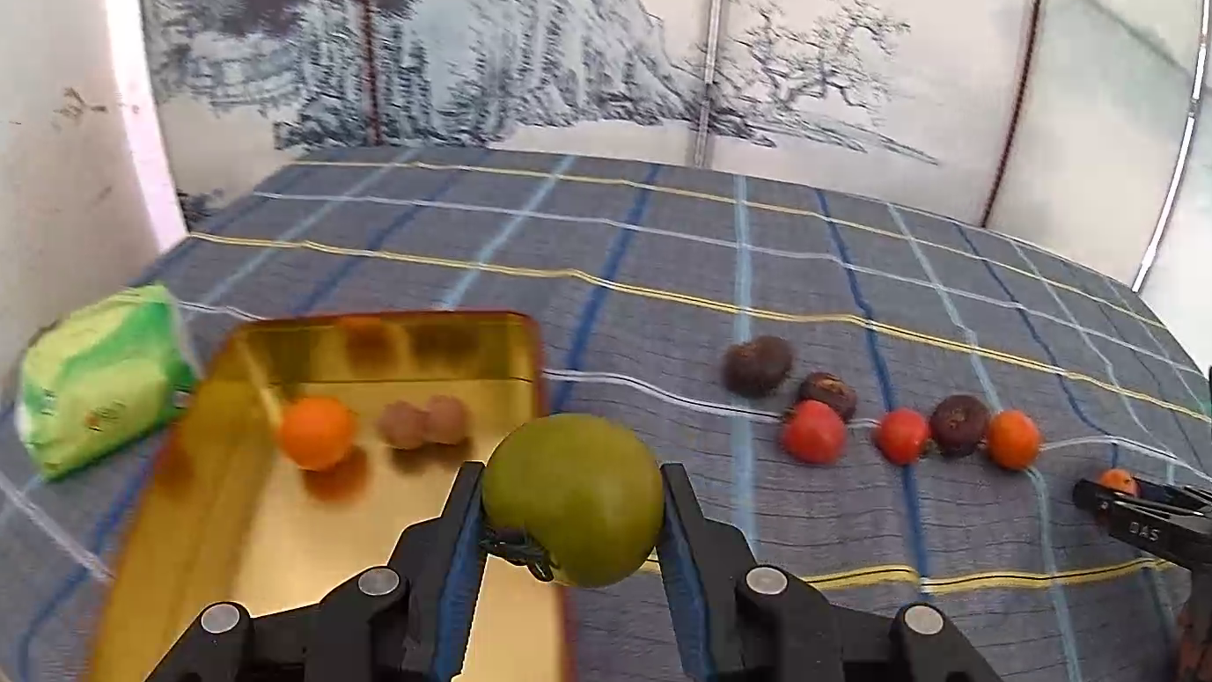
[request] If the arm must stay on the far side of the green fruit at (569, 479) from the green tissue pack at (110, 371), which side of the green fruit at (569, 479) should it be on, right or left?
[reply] right
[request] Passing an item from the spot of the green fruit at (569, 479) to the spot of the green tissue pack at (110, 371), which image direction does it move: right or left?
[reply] left
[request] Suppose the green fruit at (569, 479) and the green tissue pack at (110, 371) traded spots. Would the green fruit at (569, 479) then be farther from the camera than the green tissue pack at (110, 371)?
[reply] yes
